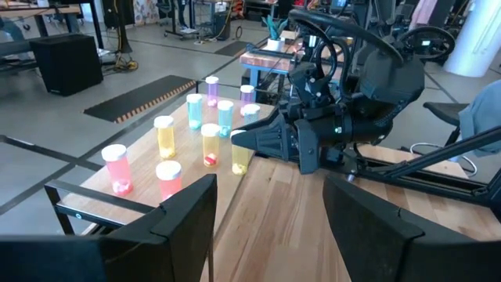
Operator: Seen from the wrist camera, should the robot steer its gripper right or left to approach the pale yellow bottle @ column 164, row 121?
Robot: Left
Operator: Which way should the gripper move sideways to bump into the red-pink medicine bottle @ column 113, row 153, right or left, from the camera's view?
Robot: Left
